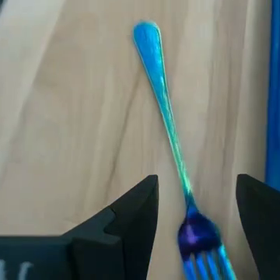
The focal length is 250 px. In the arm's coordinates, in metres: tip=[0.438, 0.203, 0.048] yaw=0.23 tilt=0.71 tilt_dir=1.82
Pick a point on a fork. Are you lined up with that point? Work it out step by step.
Fork: at (170, 133)
Spot straight below the gripper: (191, 197)
Gap right in the image ≈ -0.012 m
Gap up in the image ≈ 0.041 m
Image right, in the arm's axes = (cos(yaw), sin(yaw)) = (cos(0.23), sin(0.23)) = (0.974, 0.228)
Image up, in the arm's axes = (-sin(yaw), cos(yaw)) = (-0.228, 0.974)
Move = gap right × image right + gap up × image up = -0.012 × (0.974, 0.228) + 0.041 × (-0.228, 0.974) = (-0.021, 0.037) m
New position = tip + move = (0.438, 0.203) + (-0.021, 0.037) = (0.417, 0.240) m
Length of the move = √((-0.021)² + 0.037²) = 0.043 m
Lined up (within 0.02 m)? 0.043 ≥ 0.02, so no
